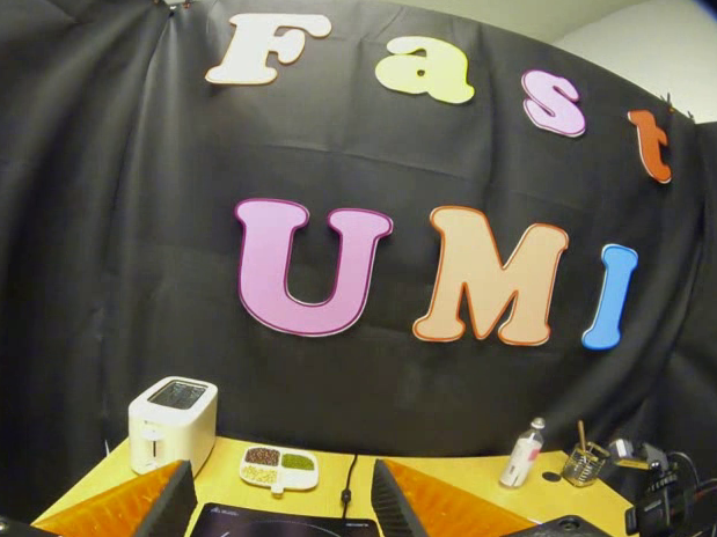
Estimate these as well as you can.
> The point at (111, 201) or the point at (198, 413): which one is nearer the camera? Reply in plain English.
The point at (198, 413) is closest.
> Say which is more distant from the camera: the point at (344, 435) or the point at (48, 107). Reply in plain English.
The point at (344, 435) is more distant.
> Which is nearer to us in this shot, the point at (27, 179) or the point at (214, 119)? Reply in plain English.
the point at (27, 179)
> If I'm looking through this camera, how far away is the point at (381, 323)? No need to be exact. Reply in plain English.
Its depth is about 73 cm.
